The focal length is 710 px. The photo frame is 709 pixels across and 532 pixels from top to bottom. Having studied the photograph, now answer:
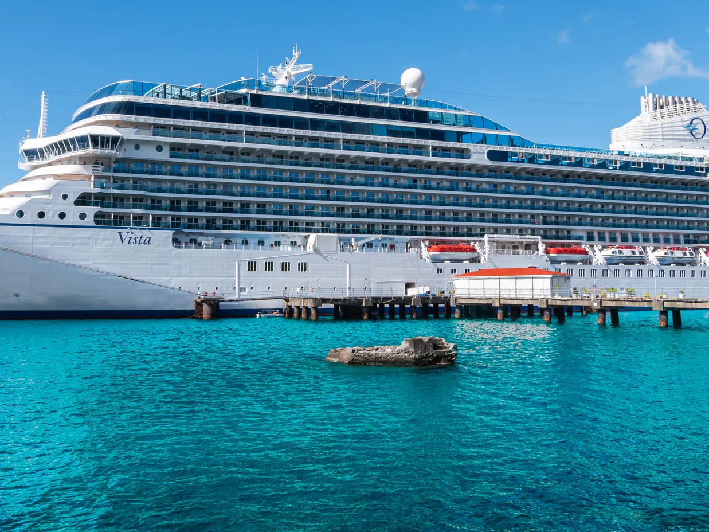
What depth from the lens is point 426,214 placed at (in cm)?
6044

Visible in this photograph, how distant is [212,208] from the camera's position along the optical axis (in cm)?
5177

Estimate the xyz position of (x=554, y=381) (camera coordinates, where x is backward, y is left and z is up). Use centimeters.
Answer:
(-2718, -742, -425)

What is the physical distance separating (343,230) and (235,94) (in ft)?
44.9

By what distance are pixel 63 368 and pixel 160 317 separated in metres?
21.4

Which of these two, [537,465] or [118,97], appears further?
[118,97]

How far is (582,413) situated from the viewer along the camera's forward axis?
21495 mm

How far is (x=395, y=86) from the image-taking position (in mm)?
62246

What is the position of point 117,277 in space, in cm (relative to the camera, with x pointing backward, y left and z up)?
(-4639, 1568, -68)

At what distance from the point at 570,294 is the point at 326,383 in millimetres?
38323

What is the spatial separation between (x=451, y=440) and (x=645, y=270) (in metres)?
54.4

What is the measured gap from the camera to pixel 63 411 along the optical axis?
2078cm

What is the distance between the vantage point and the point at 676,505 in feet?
44.8

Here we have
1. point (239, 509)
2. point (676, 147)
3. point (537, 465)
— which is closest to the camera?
point (239, 509)

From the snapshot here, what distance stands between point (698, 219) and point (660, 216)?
13.6 feet

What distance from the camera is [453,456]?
1651 cm

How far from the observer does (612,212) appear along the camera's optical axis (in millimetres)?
68250

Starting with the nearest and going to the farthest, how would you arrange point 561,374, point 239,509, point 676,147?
point 239,509 < point 561,374 < point 676,147

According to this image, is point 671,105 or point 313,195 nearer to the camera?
point 313,195

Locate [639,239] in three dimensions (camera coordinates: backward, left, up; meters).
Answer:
(-68.96, -27.06, 2.63)

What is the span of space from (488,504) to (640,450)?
5979 millimetres

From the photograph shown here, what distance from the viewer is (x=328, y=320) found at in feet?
176

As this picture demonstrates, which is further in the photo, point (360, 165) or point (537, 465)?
point (360, 165)
